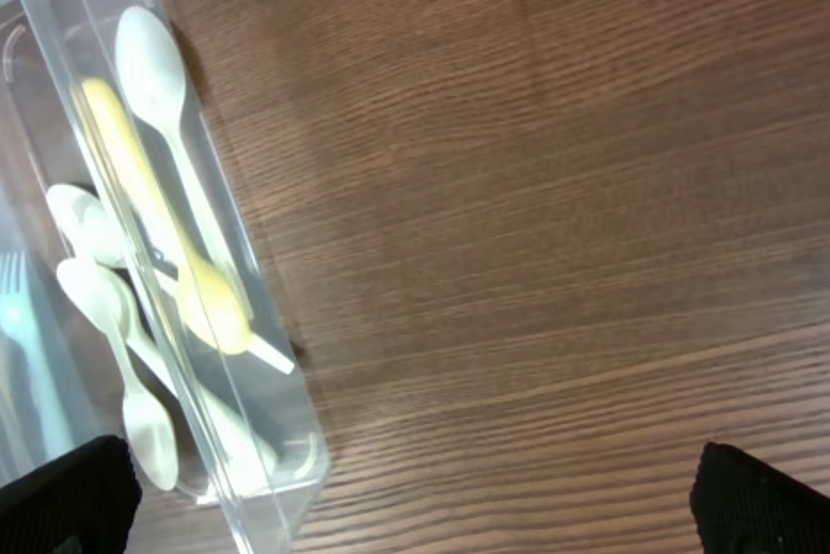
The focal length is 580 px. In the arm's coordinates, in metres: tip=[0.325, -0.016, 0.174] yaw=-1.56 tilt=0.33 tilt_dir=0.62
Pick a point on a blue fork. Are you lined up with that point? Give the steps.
Blue fork: at (16, 319)
Going straight down, the gripper lands at: (489, 267)
Gap right in the picture ≈ -0.276 m
Gap up in the picture ≈ -0.043 m
Picture right, in the arm's axes = (cos(yaw), sin(yaw)) = (cos(-1.56), sin(-1.56)) = (0.011, -1.000)
Picture up, in the arm's axes = (-sin(yaw), cos(yaw)) = (1.000, 0.011)
Move = gap right × picture right + gap up × picture up = -0.276 × (0.011, -1.000) + (-0.043) × (1.000, 0.011) = (-0.046, 0.276) m
Goal = tip + move = (0.325, -0.016) + (-0.046, 0.276) = (0.279, 0.260) m
Distance to move = √((-0.046)² + 0.276²) = 0.280 m
Lined up (within 0.02 m)? 0.280 ≥ 0.02, so no
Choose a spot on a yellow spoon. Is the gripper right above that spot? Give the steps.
Yellow spoon: at (211, 310)
Going straight down, the gripper lands at: (489, 267)
Gap right in the picture ≈ -0.138 m
Gap up in the picture ≈ -0.026 m
Picture right, in the arm's axes = (cos(yaw), sin(yaw)) = (cos(-1.56), sin(-1.56)) = (0.011, -1.000)
Picture up, in the arm's axes = (-sin(yaw), cos(yaw)) = (1.000, 0.011)
Move = gap right × picture right + gap up × picture up = -0.138 × (0.011, -1.000) + (-0.026) × (1.000, 0.011) = (-0.028, 0.138) m
Goal = tip + move = (0.325, -0.016) + (-0.028, 0.138) = (0.297, 0.122) m
Distance to move = √((-0.028)² + 0.138²) = 0.141 m
Lined up (within 0.02 m)? 0.141 ≥ 0.02, so no
